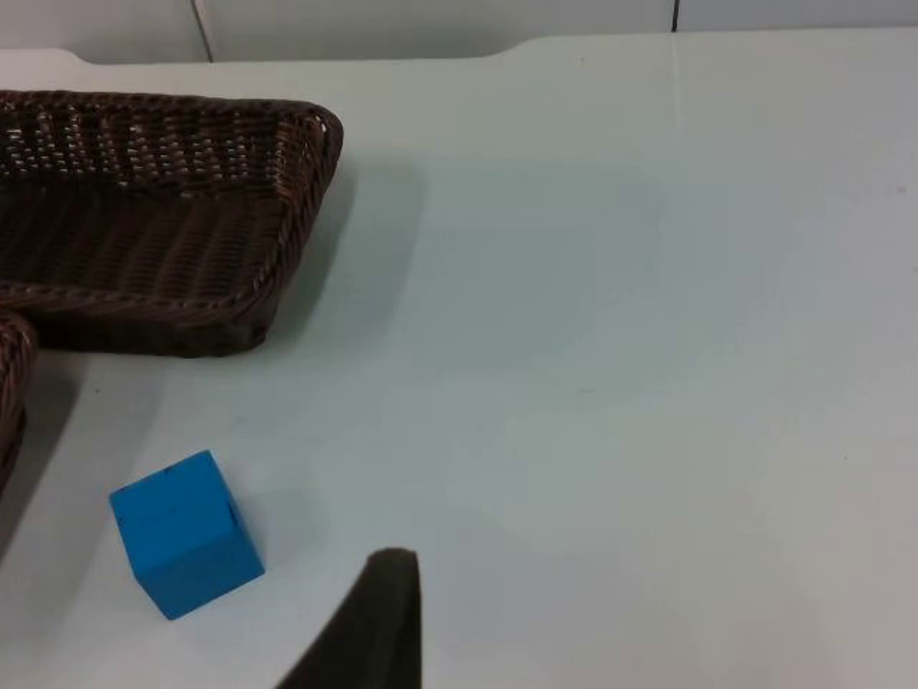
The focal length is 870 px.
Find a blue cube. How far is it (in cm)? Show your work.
Location: (184, 533)
Edges: (153, 473), (212, 599)
Apparent size = sqrt((212 - 153)^2 + (599 - 473)^2) = 139 px
Physical size: about 6.6 cm
Distance from the camera = focal length * physical size / apparent size = 870 * 6.6 / 139 = 41.3 cm
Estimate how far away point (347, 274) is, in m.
0.560
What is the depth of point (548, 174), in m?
0.608
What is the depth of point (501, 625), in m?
0.404
